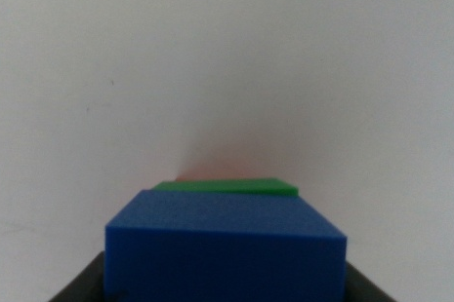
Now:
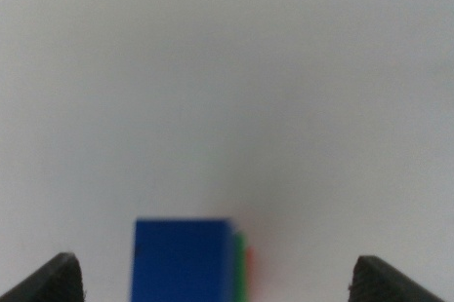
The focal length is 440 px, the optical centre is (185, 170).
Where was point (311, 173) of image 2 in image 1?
[358, 67]
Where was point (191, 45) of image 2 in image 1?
out of view
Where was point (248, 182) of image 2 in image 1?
[262, 77]
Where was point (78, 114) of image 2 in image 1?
out of view
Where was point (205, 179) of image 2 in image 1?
[195, 71]
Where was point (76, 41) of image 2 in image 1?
out of view
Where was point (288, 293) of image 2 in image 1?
hidden
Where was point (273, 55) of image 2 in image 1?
out of view
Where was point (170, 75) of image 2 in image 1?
out of view
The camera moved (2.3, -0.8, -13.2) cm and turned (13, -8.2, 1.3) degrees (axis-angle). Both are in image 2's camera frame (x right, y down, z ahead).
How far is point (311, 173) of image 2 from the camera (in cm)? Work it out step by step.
In image 1: (358, 67)
Lens distortion: small
With the camera's turn undone = (358, 67) rotated by (-13, 8.2, -1.3) degrees = (428, 161)
Parallax in x = 428 - 311 = 117 px
Pixels from centre = 428 - 185 = 243 px
Depth = (focal length * move right - pixels from centre * move ahead) / parallax = (440 * 2.3 - 243 * (-13.2)) / 117 = (1012 - (-3207.6)) / 117 = 4219.6 / 117 = 36.1 cm
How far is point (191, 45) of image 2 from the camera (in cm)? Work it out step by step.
In image 1: out of view, so can't triangulate
Depth ≈ 40.5 cm
